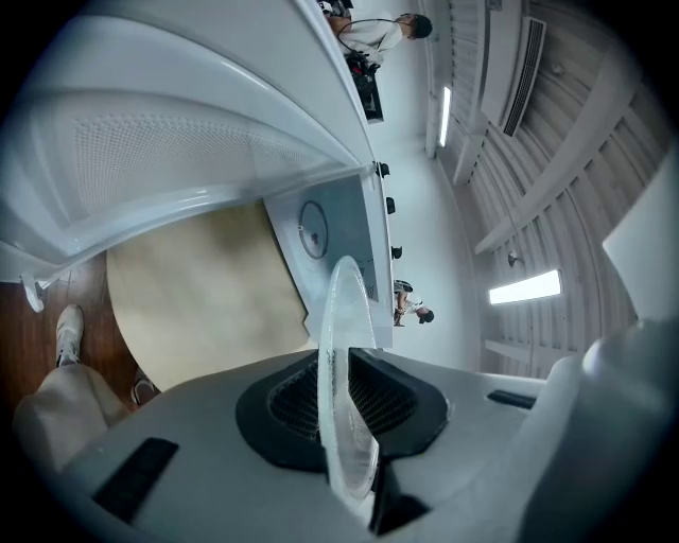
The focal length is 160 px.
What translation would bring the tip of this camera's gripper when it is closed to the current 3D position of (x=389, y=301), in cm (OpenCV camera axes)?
(10.8, 1.8, 25.1)

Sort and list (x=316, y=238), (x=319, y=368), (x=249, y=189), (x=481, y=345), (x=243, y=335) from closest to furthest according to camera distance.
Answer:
1. (x=319, y=368)
2. (x=249, y=189)
3. (x=243, y=335)
4. (x=316, y=238)
5. (x=481, y=345)

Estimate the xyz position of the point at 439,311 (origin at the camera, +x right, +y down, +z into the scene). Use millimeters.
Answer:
(1806, 728, 2588)

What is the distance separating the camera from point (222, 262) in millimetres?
234

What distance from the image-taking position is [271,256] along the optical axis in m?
0.35

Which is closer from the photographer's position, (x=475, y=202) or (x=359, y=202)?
(x=359, y=202)

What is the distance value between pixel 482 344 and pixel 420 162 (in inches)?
166.68

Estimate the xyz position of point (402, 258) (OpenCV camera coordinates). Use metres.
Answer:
(1.242, -0.257, 3.050)

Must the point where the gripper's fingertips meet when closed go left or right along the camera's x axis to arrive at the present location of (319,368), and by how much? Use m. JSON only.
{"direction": "left", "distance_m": 0.021}

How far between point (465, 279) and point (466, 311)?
0.59 metres

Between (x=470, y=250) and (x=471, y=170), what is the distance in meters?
1.75

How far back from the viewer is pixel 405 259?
119.14 inches

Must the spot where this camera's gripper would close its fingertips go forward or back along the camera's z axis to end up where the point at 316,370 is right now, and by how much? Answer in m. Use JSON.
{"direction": "back", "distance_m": 0.019}

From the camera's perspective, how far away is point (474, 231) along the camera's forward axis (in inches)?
103.02

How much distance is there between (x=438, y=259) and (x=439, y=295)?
0.69 meters

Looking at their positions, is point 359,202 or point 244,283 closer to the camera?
point 244,283

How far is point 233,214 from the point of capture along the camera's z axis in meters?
0.26

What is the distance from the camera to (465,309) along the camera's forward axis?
2430 mm

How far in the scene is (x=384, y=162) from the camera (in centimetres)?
362.7

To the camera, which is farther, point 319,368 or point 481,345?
point 481,345

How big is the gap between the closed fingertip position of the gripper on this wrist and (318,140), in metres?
0.15

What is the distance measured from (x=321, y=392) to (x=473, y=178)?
13.976 ft

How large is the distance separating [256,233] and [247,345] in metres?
0.23

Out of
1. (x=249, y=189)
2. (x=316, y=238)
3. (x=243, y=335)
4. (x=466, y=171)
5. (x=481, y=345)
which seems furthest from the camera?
(x=466, y=171)

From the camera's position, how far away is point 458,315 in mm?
2447

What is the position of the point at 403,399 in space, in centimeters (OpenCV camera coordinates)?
(3.0, 6.1, 6.1)

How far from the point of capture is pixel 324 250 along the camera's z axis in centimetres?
53.3
